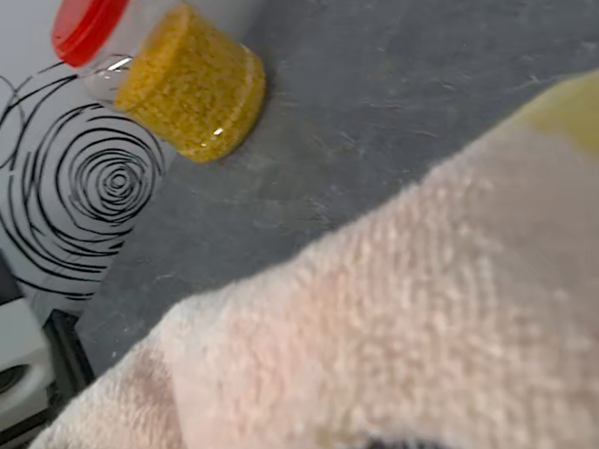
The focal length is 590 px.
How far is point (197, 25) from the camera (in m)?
0.590
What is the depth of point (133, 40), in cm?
55.2
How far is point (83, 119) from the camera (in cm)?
73.9
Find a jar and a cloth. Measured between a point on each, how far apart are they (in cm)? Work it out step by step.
Jar: at (156, 62), depth: about 57.6 cm
Cloth: at (481, 425), depth: about 5.5 cm
Difference in the image plane: about 19.8 cm
Depth difference = 57.6 - 5.5 = 52.1 cm
Straight-line distance = sqrt(difference in the image plane^2 + depth difference^2) = sqrt(19.8^2 + 52.1^2) = 55.7 cm
